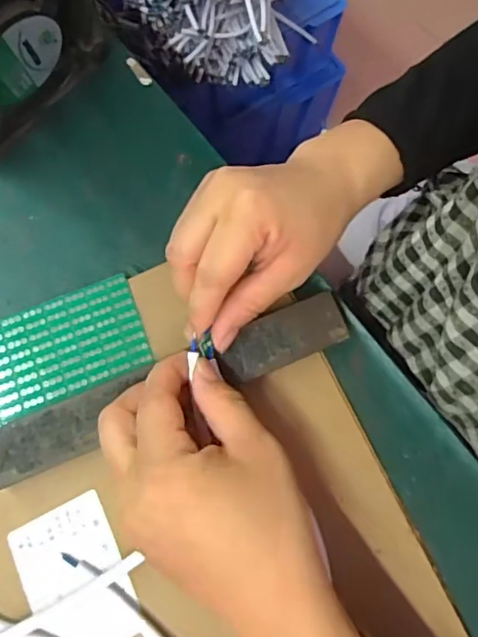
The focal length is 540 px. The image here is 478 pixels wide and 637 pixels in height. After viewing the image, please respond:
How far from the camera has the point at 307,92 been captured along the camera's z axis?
2.966 ft

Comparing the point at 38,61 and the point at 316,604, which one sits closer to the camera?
the point at 316,604

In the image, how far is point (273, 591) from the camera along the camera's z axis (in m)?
0.24

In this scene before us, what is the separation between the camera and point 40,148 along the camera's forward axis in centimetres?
33.8

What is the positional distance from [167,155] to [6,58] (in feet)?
0.39

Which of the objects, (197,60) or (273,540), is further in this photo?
(197,60)

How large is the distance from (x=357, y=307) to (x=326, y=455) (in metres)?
0.12

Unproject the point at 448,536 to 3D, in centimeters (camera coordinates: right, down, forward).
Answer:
(10.9, 11.0, 32.5)

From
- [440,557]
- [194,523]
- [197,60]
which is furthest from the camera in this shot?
[197,60]

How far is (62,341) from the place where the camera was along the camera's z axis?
1.031 ft

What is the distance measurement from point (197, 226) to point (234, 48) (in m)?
0.49

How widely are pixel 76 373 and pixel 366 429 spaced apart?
0.554 ft

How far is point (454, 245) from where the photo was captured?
284mm

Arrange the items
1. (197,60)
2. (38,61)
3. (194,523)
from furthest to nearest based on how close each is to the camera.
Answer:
(197,60) → (38,61) → (194,523)

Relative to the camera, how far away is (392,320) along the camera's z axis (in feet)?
1.24

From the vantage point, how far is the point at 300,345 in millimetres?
312

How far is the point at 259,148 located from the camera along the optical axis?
2.968 feet

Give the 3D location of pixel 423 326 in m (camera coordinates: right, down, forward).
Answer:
(0.104, 0.001, 0.324)

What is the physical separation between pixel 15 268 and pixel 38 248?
0.73 inches

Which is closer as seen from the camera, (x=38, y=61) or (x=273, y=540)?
(x=273, y=540)

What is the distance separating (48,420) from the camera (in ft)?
0.97

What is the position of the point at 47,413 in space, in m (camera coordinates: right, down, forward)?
(-0.104, 0.048, 0.297)

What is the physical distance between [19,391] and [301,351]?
16.0 cm
